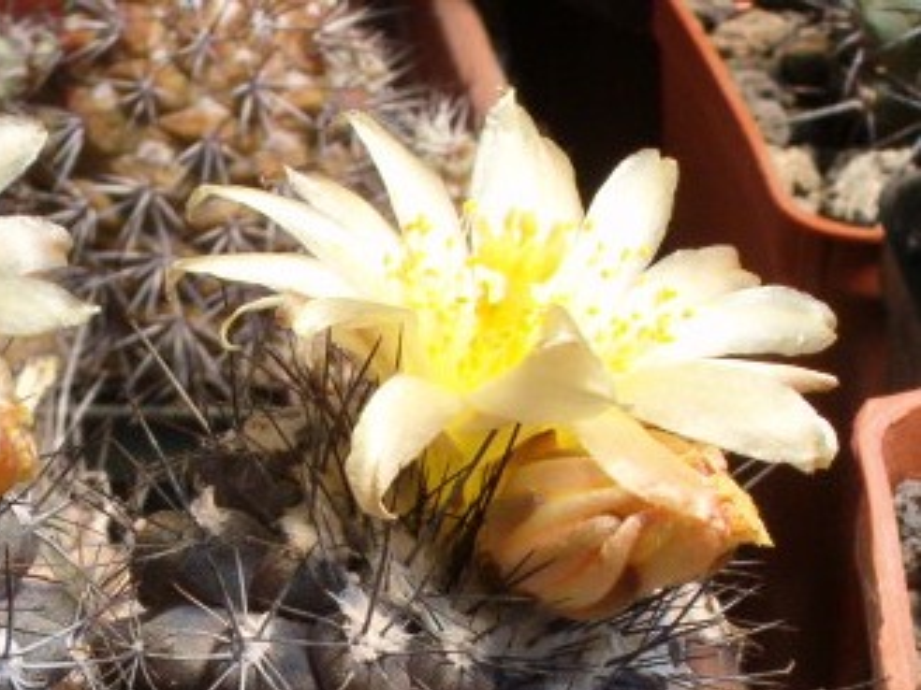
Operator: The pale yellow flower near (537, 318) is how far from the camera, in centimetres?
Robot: Close to 19.8 centimetres.
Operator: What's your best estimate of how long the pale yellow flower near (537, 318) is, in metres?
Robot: I'd guess 0.039 metres.
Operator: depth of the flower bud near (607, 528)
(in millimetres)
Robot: Its depth is about 194 millimetres.
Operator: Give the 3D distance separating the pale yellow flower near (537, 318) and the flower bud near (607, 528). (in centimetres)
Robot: approx 1.4 centimetres
